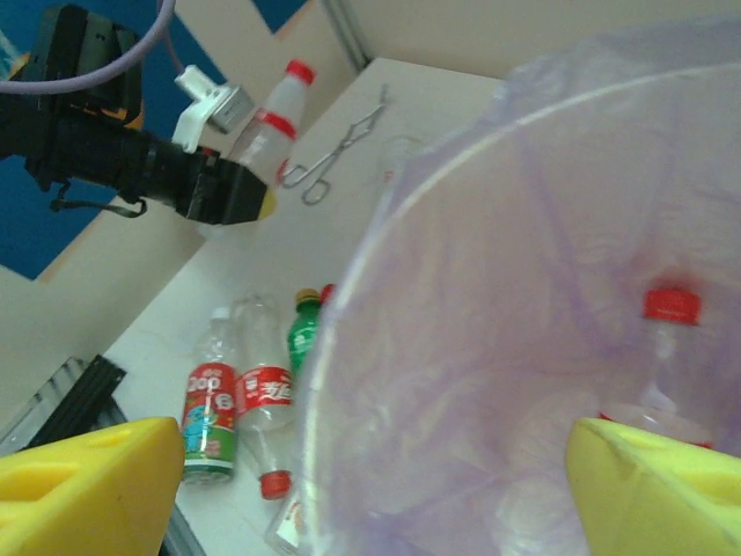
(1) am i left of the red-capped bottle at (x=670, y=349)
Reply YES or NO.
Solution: YES.
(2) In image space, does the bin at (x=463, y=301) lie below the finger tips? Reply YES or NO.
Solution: NO.
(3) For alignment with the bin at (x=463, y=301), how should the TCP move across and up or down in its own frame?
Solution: Right: 52 mm, down: 57 mm.
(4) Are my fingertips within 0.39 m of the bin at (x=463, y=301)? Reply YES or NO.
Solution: YES.
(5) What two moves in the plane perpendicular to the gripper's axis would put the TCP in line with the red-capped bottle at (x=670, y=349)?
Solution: Right: 186 mm, down: 94 mm.
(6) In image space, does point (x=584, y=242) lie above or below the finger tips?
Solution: Above.
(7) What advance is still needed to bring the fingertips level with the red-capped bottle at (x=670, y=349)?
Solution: Approx. 164 mm.
